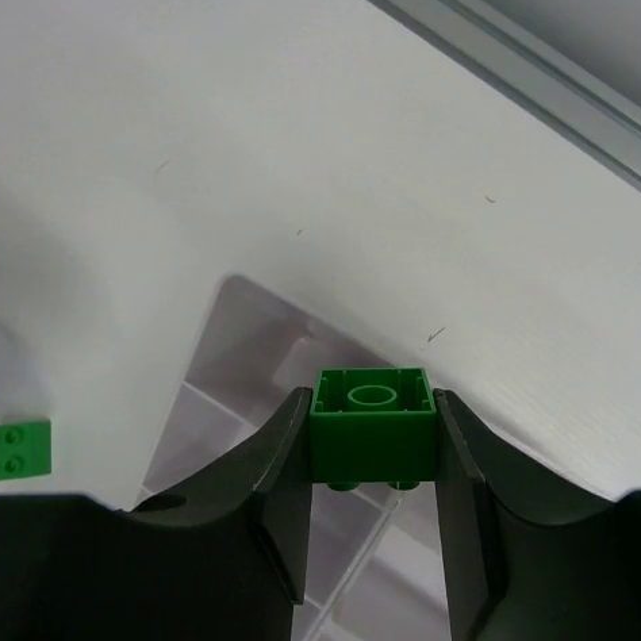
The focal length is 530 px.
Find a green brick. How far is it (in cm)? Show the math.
Location: (12, 450)
Edges: (10, 425), (16, 477)
Apparent size = √((16 − 10)² + (477 − 425)²) = 52 px
Actual size ≈ 3.0 cm
Depth = focal length × actual size ÷ apparent size = 530 × 3.0 ÷ 52 = 30.6 cm
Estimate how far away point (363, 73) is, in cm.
34.8
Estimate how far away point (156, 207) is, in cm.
34.0
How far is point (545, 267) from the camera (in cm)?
32.4
